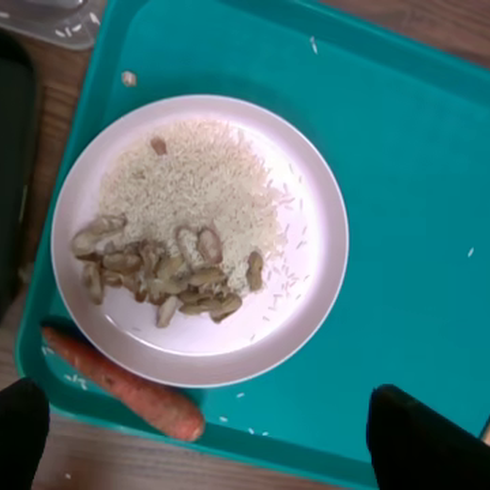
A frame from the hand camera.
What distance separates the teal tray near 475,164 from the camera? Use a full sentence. Looking through the camera, the teal tray near 475,164 is about 30.1 cm away.
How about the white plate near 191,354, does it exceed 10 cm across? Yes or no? yes
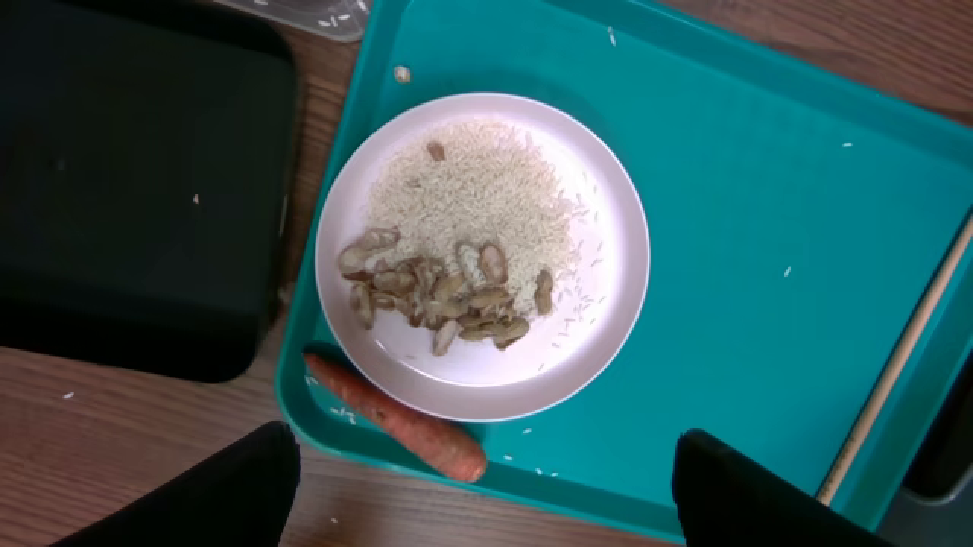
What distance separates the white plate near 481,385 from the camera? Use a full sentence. Looking through the camera, the white plate near 481,385 is about 30.8 cm away.
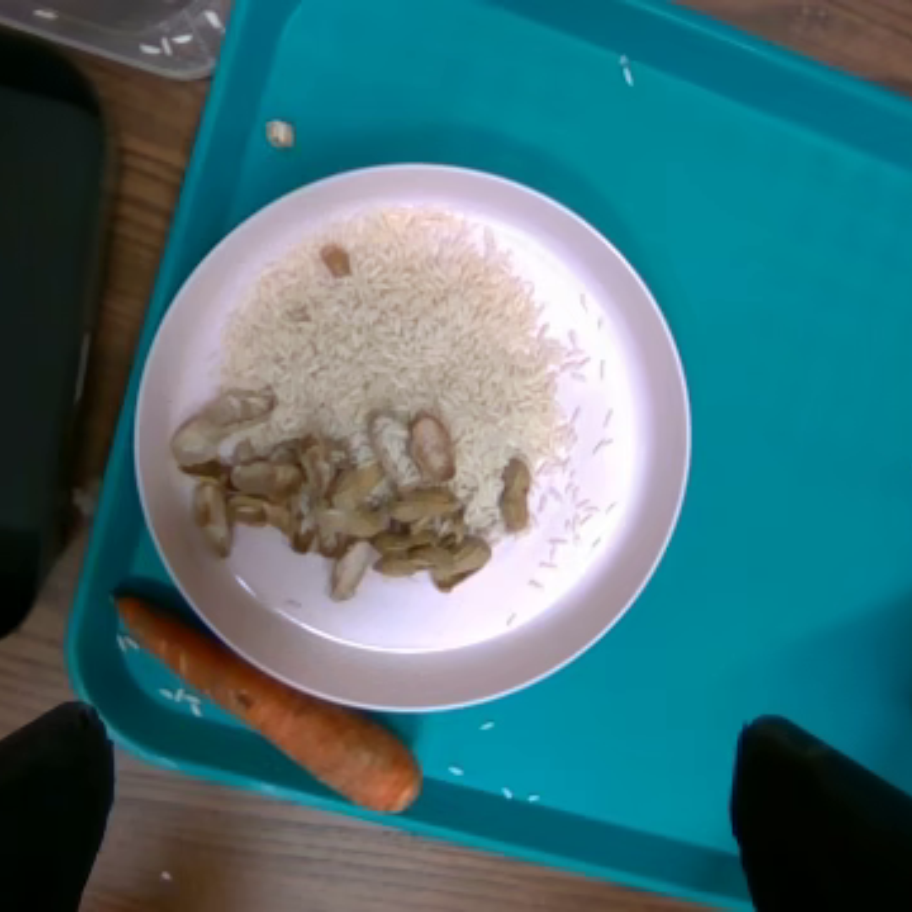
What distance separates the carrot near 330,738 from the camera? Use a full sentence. Looking through the camera, the carrot near 330,738 is about 29.2 cm away.
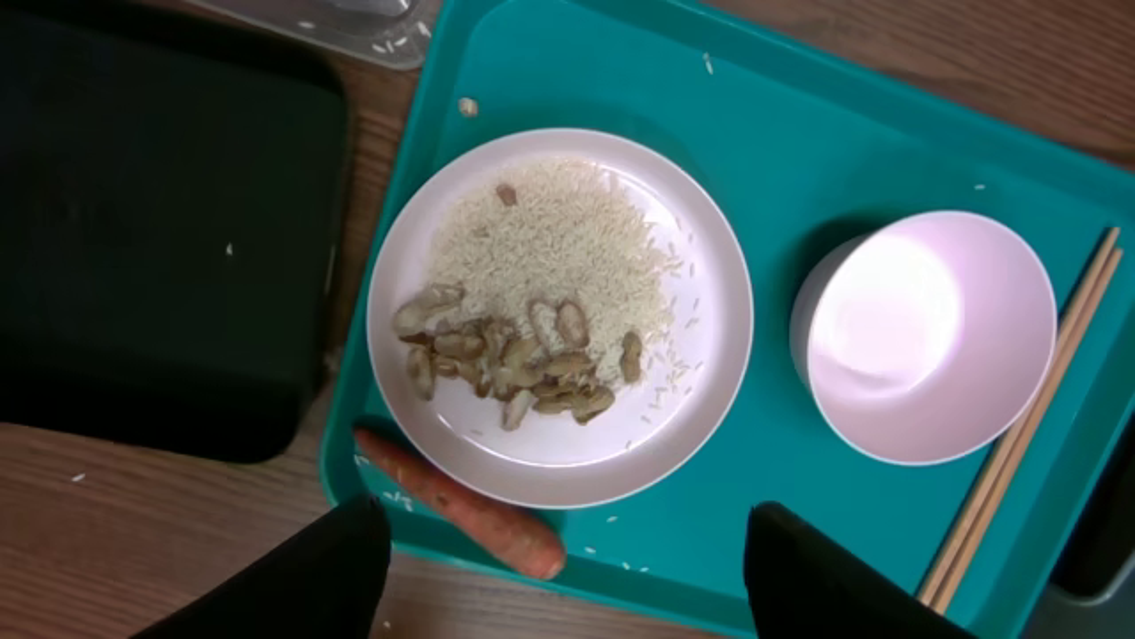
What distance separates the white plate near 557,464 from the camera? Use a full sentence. Looking through the camera, the white plate near 557,464 is about 30.9 cm away.
